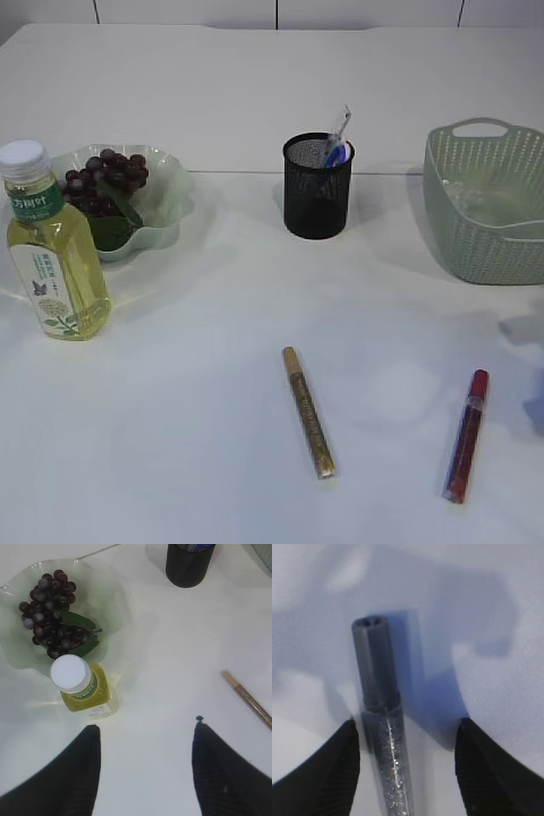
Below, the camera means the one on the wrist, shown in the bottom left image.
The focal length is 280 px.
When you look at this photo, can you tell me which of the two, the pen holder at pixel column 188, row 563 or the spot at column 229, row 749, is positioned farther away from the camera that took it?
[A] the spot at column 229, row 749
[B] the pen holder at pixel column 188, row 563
B

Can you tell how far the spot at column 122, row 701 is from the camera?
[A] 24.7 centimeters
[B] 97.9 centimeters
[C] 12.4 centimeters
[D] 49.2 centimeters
D

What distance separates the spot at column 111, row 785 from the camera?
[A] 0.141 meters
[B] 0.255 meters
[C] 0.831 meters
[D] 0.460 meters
D

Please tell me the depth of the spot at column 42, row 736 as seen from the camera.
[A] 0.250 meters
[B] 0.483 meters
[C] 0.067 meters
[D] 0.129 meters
B

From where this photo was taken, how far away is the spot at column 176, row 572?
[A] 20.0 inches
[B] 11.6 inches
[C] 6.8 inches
A

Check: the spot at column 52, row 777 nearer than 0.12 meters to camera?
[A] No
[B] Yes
B

